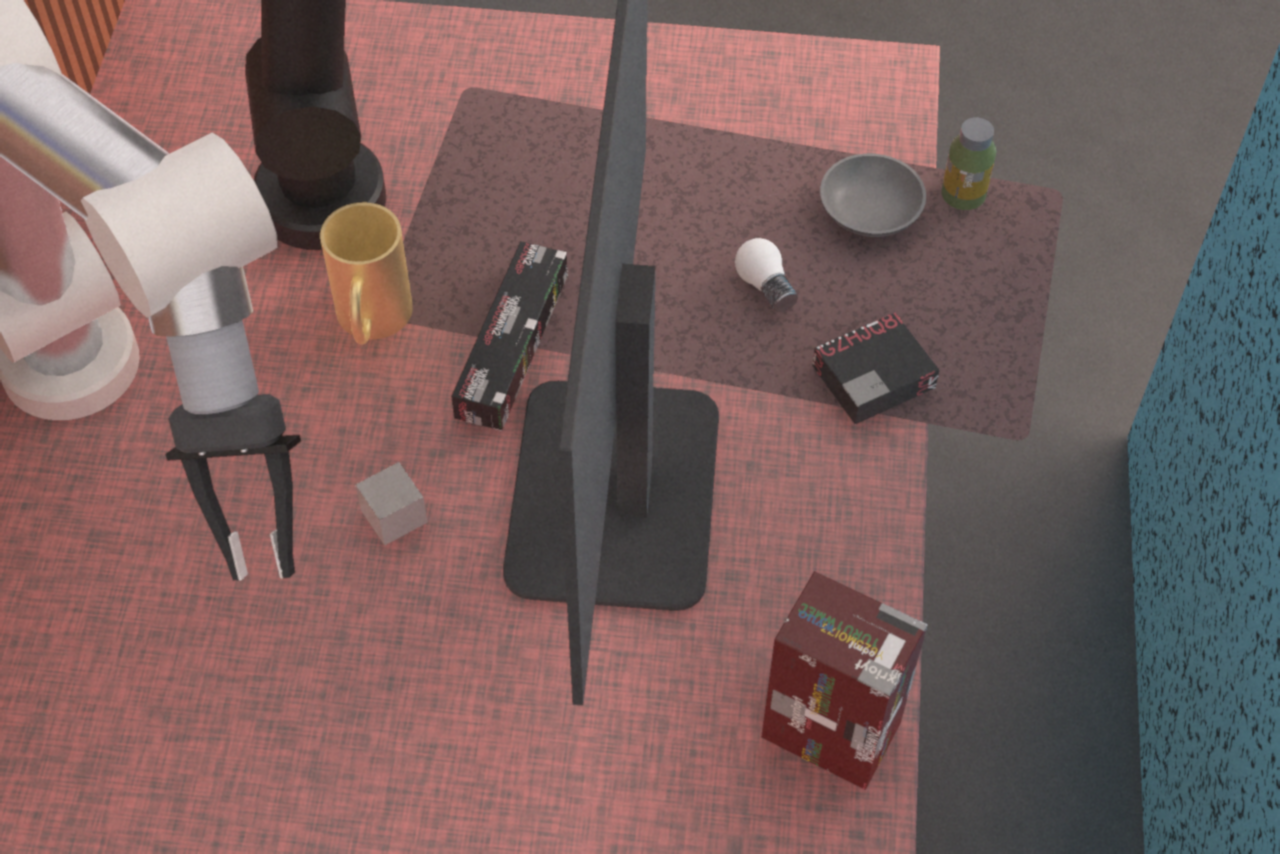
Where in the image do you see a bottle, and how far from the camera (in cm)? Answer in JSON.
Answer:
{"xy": [969, 165], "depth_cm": 176.7}

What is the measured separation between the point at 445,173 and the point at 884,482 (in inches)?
20.96

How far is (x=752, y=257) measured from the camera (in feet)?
5.688

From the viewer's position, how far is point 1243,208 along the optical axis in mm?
1987

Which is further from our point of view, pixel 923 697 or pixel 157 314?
pixel 923 697

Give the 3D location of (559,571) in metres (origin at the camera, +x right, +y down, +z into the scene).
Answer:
(-0.067, 0.120, 1.582)

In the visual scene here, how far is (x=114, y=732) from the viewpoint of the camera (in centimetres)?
150.9

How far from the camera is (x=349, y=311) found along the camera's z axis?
164.8 centimetres

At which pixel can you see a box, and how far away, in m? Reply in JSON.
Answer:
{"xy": [840, 679], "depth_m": 1.366}

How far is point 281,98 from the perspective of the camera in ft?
5.417

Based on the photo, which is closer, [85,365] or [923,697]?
[85,365]

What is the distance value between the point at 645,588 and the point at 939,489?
945 millimetres

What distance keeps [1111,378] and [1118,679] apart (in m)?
0.448

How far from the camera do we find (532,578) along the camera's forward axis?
1.578 metres

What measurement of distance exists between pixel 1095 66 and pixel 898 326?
132.3 centimetres

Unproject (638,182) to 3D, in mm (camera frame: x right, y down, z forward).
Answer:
(-1, -204, 1588)

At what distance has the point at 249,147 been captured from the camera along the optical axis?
1.859 m

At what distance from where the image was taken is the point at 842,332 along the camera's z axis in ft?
5.693

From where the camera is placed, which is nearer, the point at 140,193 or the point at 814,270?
the point at 140,193
